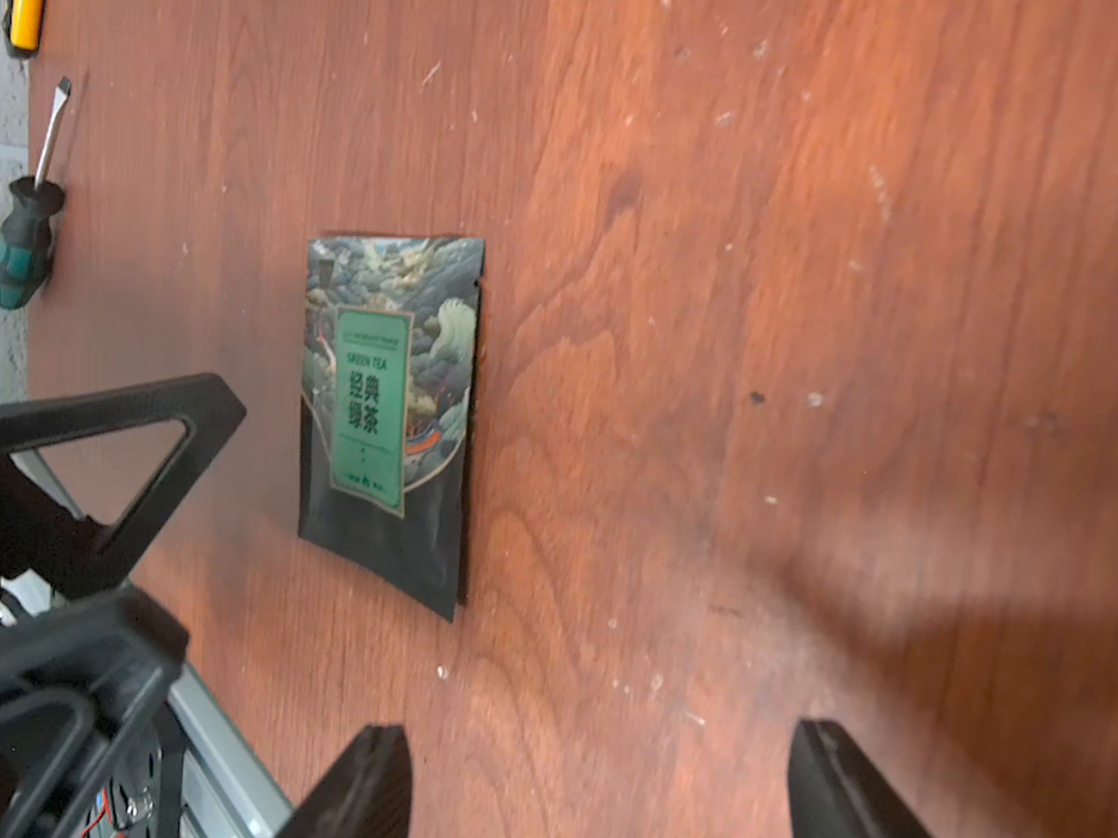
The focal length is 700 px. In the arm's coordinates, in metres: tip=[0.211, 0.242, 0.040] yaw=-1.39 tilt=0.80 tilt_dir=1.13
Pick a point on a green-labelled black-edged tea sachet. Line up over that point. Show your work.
Green-labelled black-edged tea sachet: pixel (391, 293)
Going straight down, the gripper lands at: (739, 674)
Gap right in the image: about -0.104 m
Gap up in the image: about 0.067 m
Image right, in the arm's axes = (cos(yaw), sin(yaw)) = (cos(-1.39), sin(-1.39)) = (0.180, -0.984)
Image up, in the arm's axes = (-sin(yaw), cos(yaw)) = (0.984, 0.180)
Move = gap right * image right + gap up * image up = -0.104 * (0.180, -0.984) + 0.067 * (0.984, 0.180) = (0.047, 0.114) m
Target = tip + move = (0.211, 0.242) + (0.047, 0.114) = (0.258, 0.356) m
Distance to move = sqrt(0.047^2 + 0.114^2) = 0.123 m
Lined up to begin with (within 0.02 m)? 0.123 >= 0.02, so no
